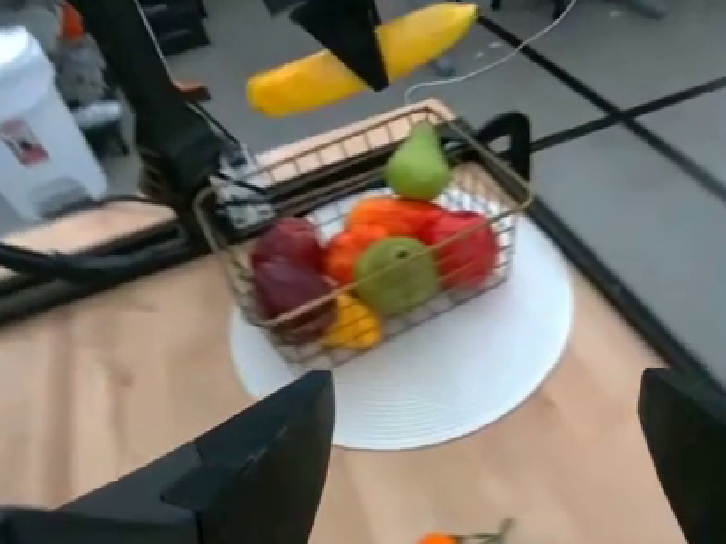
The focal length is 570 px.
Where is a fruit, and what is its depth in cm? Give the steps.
Pixel: (418, 173)
Edges: (400, 196), (439, 142)
Size in pixels = √((439 - 400)² + (196 - 142)²) = 67 px
Actual size ≈ 7.4 cm
Distance = focal length · actual size / size in pixels = 570 · 7.4 / 67 = 63.0 cm
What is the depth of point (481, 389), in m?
0.53
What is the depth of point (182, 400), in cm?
55.9
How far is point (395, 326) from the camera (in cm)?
58.7
